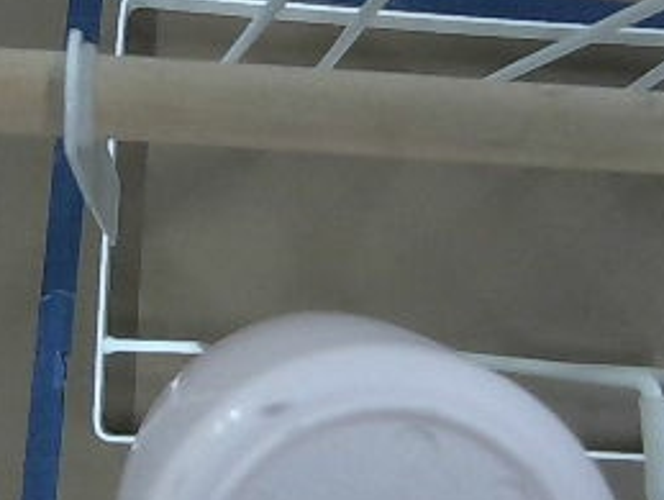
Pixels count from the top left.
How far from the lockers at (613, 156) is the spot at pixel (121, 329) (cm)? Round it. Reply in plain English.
This photo doesn't show any lockers.
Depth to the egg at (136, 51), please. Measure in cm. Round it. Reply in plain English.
I don't see any egg in this image.
Estimate depth: the spot at pixel (516, 116). Measure in cm. Round it. Reply in plain English.
I'd estimate 19cm.
